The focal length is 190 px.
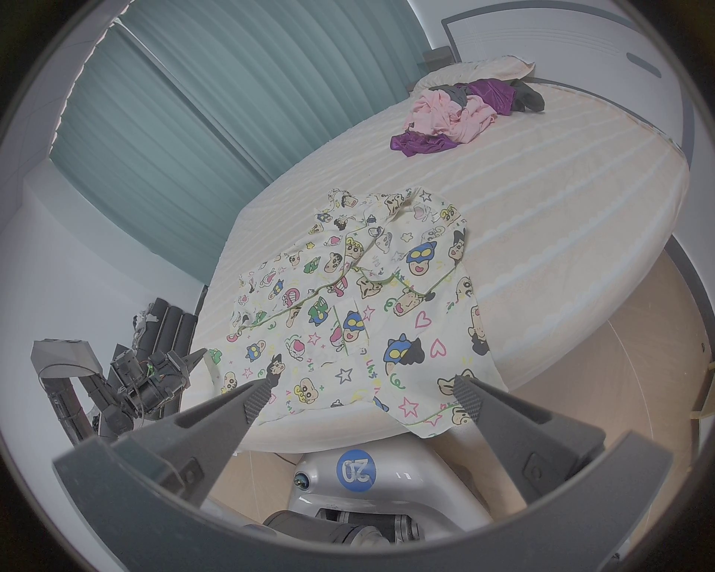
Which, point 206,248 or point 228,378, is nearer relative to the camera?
point 228,378

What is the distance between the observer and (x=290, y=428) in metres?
0.270

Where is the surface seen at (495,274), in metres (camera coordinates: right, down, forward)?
(0.187, -0.016, 0.228)

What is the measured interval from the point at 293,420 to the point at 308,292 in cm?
24.1

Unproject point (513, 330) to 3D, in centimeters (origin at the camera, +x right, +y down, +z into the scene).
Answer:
(18.5, 5.2, 18.7)

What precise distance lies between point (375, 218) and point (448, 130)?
366 millimetres

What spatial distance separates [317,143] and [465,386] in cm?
178.6

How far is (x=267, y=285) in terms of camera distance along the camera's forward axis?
1.611 ft

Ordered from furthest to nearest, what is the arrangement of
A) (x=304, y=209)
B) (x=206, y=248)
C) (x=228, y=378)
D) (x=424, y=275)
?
(x=206, y=248) > (x=304, y=209) > (x=228, y=378) > (x=424, y=275)

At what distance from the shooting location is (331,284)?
35.9 cm

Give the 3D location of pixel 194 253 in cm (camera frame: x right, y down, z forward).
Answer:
(-187.1, -38.2, 179.6)

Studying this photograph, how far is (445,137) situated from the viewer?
40.9 centimetres

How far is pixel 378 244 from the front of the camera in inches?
14.37

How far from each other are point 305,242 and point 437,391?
41.8 centimetres

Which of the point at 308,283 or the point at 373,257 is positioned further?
the point at 308,283

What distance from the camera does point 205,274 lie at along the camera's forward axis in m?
2.066

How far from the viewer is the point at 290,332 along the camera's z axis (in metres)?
0.358

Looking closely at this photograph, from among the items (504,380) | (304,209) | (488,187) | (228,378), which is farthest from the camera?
(304,209)

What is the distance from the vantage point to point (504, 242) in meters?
0.240

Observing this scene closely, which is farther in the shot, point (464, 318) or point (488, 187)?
point (488, 187)

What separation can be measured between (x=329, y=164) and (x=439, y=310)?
2.689 feet

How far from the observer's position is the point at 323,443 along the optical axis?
0.904 feet

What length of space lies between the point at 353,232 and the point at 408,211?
0.384 feet
